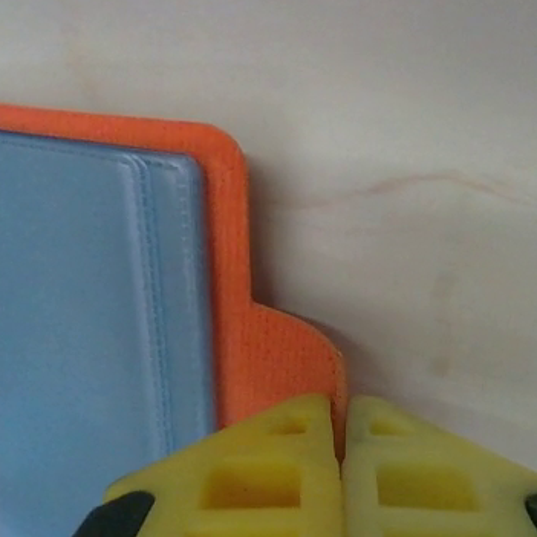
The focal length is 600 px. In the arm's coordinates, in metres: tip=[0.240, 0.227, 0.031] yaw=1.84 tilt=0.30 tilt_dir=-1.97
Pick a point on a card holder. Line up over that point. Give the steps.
Card holder: at (57, 305)
Where the gripper would land: (364, 367)
Offset right in the picture ≈ -0.055 m
Offset up in the picture ≈ 0.012 m
Picture right, in the arm's axes = (cos(yaw), sin(yaw)) = (cos(1.84), sin(1.84)) = (-0.266, 0.964)
Picture up, in the arm's axes = (-sin(yaw), cos(yaw)) = (-0.964, -0.266)
Move = offset right × picture right + offset up × picture up = -0.055 × (-0.266, 0.964) + 0.012 × (-0.964, -0.266) = (0.003, -0.056) m
New position = tip + move = (0.240, 0.227) + (0.003, -0.056) = (0.243, 0.171) m
Distance to move = √(0.003² + (-0.056)²) = 0.056 m
Lined up to begin with (within 0.02 m)? 0.056 ≥ 0.02, so no
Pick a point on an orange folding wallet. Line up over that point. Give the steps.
Orange folding wallet: at (276, 358)
Where the gripper would land: (364, 367)
Offset right in the picture ≈ -0.014 m
Offset up in the picture ≈ 0.006 m
Picture right, in the arm's axes = (cos(yaw), sin(yaw)) = (cos(1.84), sin(1.84)) = (-0.266, 0.964)
Picture up, in the arm's axes = (-sin(yaw), cos(yaw)) = (-0.964, -0.266)
Move = offset right × picture right + offset up × picture up = -0.014 × (-0.266, 0.964) + 0.006 × (-0.964, -0.266) = (-0.002, -0.015) m
New position = tip + move = (0.240, 0.227) + (-0.002, -0.015) = (0.238, 0.212) m
Distance to move = √((-0.002)² + (-0.015)²) = 0.015 m
Lined up to begin with (within 0.02 m)? 0.015 < 0.02, so yes
